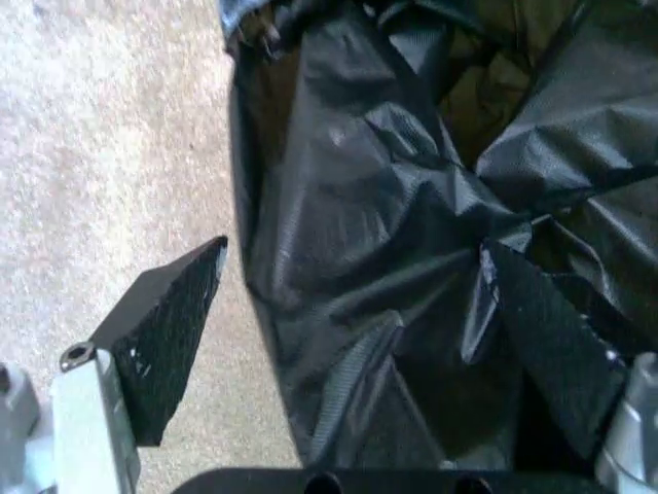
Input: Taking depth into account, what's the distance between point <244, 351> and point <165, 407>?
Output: around 0.282 m
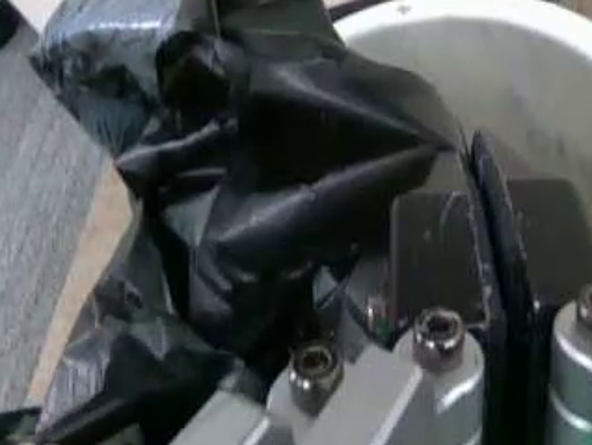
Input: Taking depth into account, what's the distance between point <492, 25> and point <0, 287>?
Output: around 0.763 m
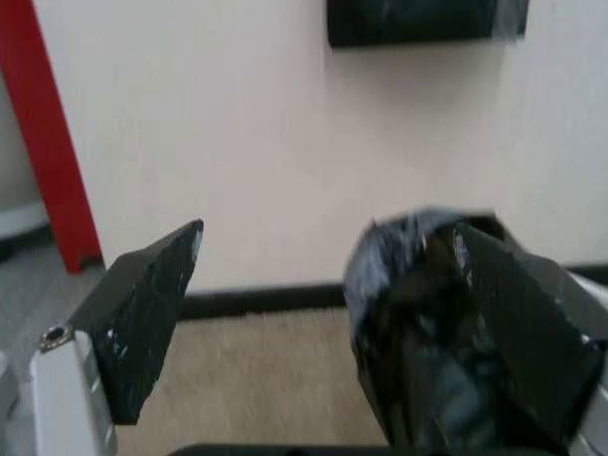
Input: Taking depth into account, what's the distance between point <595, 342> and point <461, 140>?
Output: around 0.578 m
